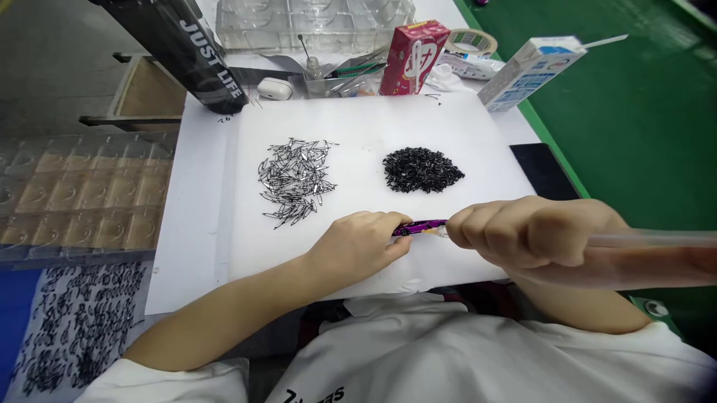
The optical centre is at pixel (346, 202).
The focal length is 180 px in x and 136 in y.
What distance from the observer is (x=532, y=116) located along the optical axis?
333 mm

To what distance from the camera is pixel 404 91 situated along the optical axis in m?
0.305

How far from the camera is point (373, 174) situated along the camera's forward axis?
0.823 feet

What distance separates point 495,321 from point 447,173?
0.870 ft

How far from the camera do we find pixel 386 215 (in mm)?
174

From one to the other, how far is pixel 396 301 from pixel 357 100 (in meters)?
0.457

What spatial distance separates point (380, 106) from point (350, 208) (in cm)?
23.9

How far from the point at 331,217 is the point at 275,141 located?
0.173 meters

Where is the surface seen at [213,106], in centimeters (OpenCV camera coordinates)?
(-22.3, -21.4, 29.6)

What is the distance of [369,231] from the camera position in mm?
151

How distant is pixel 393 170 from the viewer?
248 mm

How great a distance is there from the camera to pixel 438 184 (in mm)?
243

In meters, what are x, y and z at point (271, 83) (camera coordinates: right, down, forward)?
(-0.128, -0.269, 0.301)

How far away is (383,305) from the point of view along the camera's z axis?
0.934 ft

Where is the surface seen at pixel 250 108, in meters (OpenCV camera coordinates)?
(-0.157, -0.204, 0.288)

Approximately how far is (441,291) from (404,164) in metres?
0.328

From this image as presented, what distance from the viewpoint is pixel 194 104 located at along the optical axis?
0.998 feet
